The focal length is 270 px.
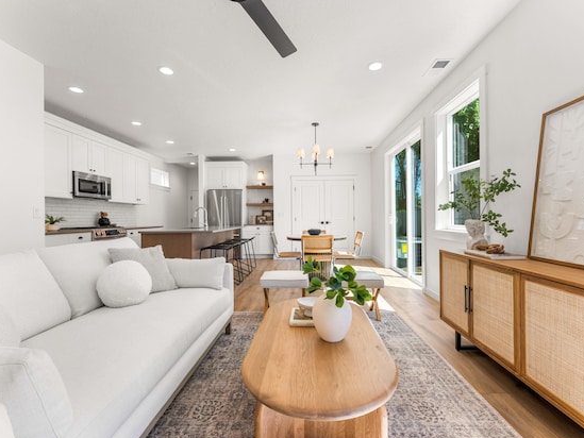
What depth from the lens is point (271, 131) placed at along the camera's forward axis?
16.6ft

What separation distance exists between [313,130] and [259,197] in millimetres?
3244

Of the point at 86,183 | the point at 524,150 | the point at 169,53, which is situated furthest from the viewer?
the point at 86,183

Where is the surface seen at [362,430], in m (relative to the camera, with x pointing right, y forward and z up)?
(0.27, 1.04, -0.81)

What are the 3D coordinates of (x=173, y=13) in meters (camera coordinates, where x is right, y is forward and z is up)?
(-0.90, 2.12, 1.58)

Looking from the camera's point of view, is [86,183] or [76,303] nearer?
[76,303]

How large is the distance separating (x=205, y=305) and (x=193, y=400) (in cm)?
55

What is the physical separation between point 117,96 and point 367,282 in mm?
3868

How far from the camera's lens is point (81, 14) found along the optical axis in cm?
217

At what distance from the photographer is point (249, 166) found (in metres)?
7.80

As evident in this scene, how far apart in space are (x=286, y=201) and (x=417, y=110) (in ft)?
12.7

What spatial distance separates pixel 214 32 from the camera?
2338 millimetres

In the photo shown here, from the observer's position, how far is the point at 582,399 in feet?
3.65

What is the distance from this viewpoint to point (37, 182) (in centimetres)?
292

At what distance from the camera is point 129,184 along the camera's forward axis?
226 inches

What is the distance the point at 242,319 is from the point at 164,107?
3.18 metres

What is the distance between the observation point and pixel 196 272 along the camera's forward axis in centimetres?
231

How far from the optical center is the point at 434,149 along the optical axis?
134 inches

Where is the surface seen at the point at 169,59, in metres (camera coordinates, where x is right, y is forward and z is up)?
(-1.21, 2.75, 1.60)

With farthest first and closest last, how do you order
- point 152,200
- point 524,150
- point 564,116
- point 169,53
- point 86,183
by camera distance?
point 152,200, point 86,183, point 169,53, point 524,150, point 564,116

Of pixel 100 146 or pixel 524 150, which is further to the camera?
pixel 100 146

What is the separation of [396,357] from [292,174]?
5473 millimetres

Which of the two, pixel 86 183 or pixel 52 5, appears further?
pixel 86 183
